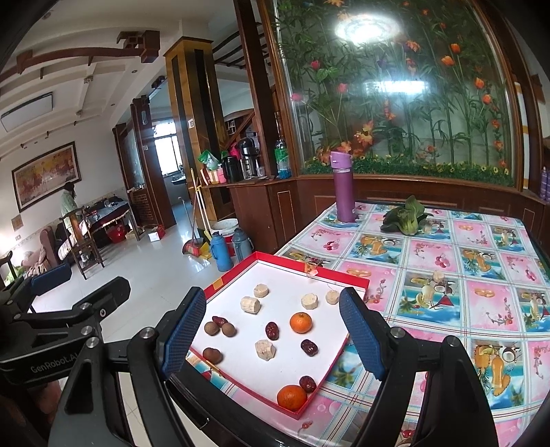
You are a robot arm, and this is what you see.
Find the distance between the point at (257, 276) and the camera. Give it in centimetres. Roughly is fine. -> Roughly 44 cm.
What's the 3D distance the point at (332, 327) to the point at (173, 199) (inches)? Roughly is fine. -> Straight line: 185 in.
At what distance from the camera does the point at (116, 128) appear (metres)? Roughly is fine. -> I'd say 3.36 m.
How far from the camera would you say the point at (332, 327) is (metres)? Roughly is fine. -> Its depth is about 0.29 m.
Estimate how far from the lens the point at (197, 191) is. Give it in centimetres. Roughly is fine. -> 210 cm, roughly.
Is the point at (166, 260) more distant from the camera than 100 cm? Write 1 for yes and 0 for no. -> 1
